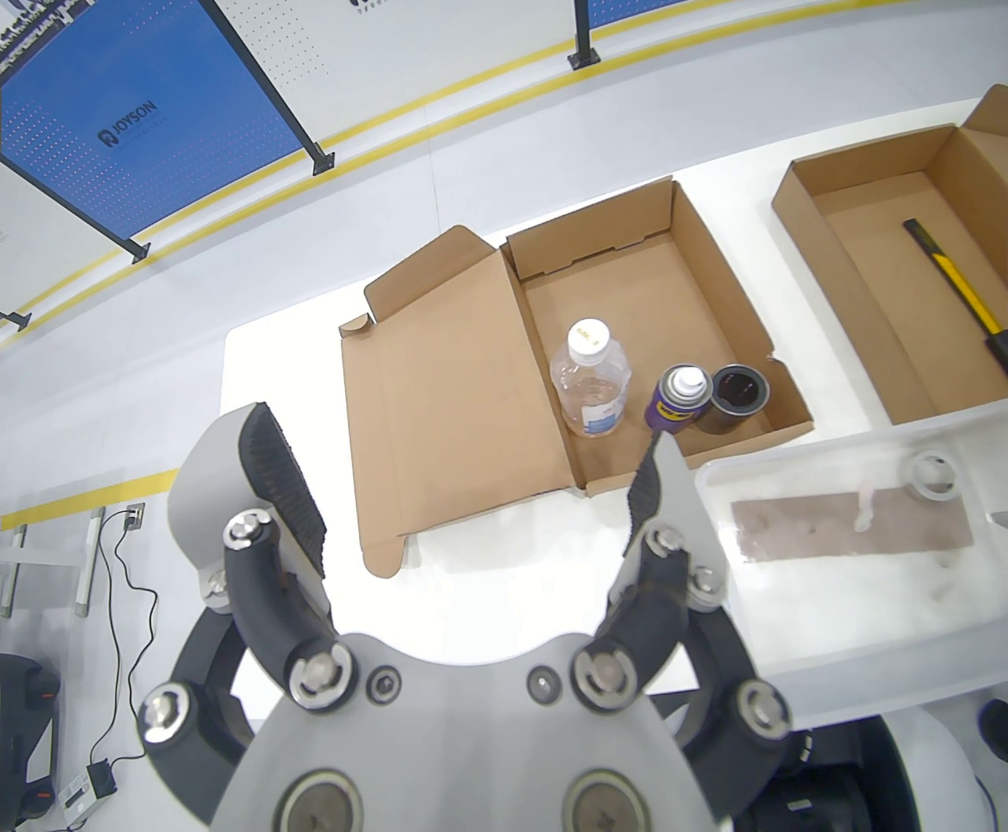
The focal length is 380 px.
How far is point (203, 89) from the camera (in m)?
1.655
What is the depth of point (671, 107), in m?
1.539
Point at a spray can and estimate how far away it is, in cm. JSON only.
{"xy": [683, 388], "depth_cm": 31.9}
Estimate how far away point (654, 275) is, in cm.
46.8
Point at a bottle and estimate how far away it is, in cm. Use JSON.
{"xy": [589, 371], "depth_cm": 29.6}
